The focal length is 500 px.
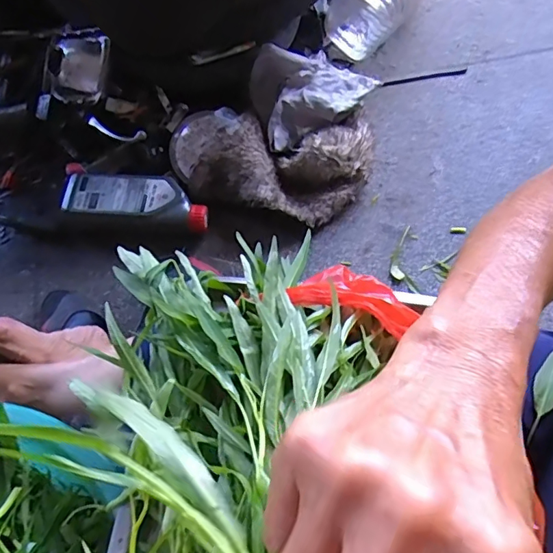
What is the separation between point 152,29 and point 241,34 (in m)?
0.138

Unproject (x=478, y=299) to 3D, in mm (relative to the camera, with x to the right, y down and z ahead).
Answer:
(89, 10, 220)

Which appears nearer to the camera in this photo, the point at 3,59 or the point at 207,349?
the point at 207,349

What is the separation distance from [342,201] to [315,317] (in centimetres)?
48.9

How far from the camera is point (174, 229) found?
79.0 centimetres

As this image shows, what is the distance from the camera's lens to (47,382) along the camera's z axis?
574 mm

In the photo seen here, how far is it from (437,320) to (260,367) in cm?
18.9

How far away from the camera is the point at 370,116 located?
2.958 ft

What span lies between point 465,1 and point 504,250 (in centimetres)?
98.0

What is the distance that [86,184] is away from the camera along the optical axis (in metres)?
0.804

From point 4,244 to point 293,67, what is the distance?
1.843 ft

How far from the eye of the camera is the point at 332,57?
38.64 inches

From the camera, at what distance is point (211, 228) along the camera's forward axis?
0.824 m

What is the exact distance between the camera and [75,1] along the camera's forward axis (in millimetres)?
775

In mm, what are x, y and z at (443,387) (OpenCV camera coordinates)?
(58, 39, 174)

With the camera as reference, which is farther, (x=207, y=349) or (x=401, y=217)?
(x=401, y=217)

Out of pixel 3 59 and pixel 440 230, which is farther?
pixel 3 59

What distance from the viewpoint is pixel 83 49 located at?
2.615 ft

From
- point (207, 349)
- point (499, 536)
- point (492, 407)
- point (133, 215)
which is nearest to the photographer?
point (499, 536)

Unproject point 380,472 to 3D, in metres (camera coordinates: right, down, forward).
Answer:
(0.027, 0.052, 0.132)

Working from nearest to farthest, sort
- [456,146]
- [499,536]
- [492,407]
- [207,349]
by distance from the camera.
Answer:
[499,536] → [492,407] → [207,349] → [456,146]

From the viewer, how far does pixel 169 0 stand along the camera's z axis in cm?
73.3
